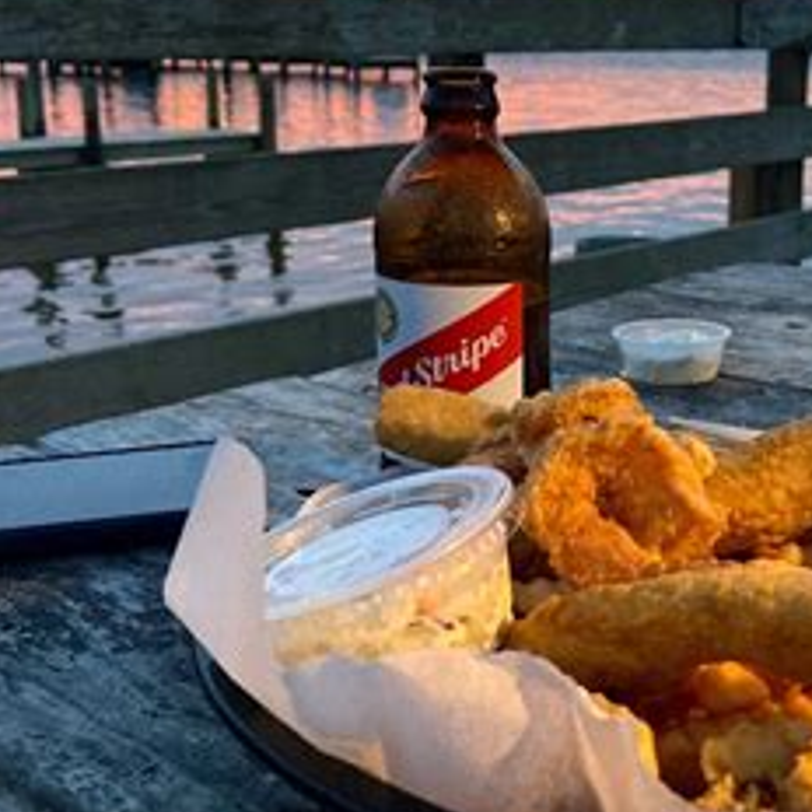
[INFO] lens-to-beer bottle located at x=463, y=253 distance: 846 mm.
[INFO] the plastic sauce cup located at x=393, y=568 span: 68 mm.
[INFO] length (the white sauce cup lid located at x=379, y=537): 74 mm.
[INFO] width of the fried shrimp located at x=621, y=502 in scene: 58 mm.
